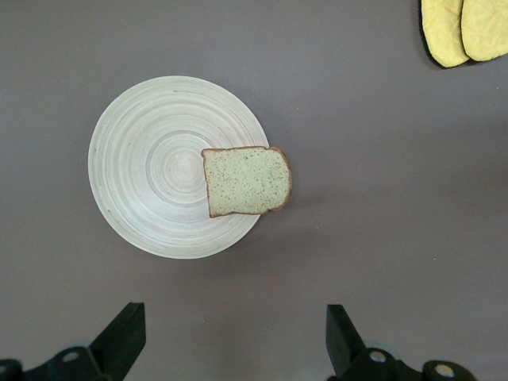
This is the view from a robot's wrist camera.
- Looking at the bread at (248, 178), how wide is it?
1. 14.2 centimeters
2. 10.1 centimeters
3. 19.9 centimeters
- 1. 14.2 centimeters
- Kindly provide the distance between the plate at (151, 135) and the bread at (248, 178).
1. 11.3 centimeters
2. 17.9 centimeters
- 2. 17.9 centimeters
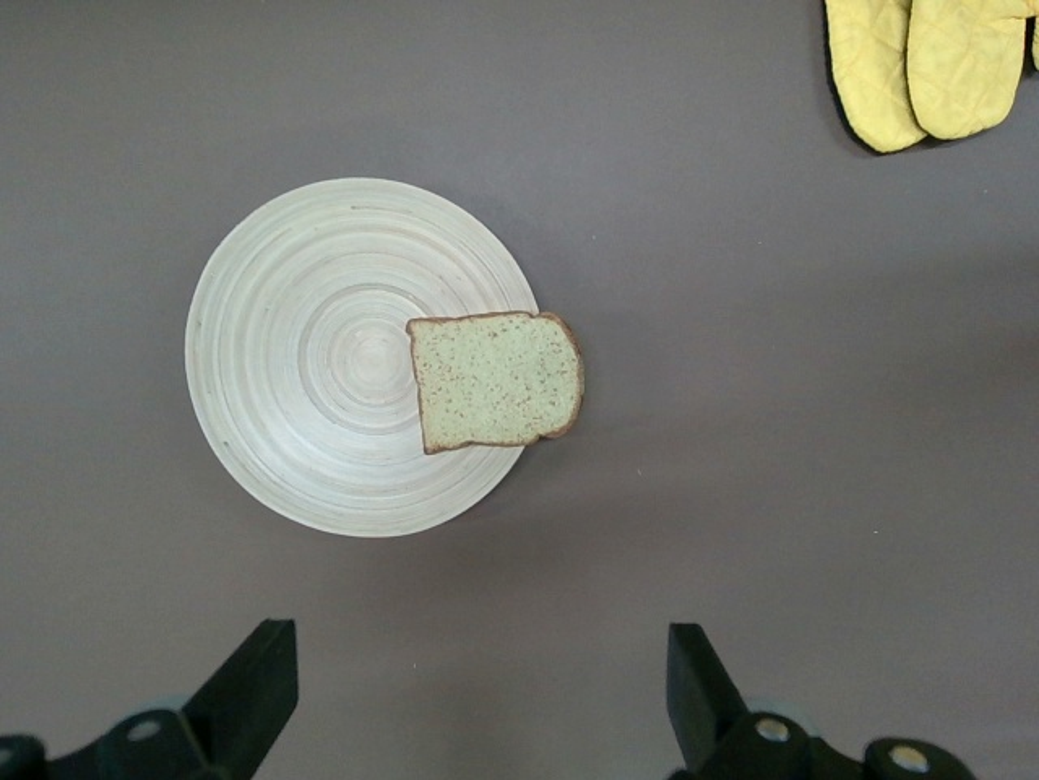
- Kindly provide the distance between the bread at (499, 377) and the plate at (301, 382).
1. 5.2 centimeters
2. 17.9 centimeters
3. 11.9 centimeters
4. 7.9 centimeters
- 2. 17.9 centimeters
